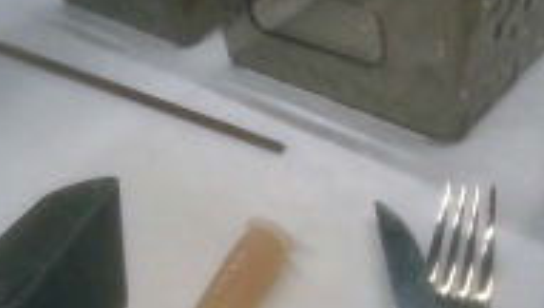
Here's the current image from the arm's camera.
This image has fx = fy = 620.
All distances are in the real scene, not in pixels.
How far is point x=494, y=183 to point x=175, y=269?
136mm

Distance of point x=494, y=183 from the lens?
255mm

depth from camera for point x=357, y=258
238mm

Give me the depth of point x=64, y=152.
326mm

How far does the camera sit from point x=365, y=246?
242mm

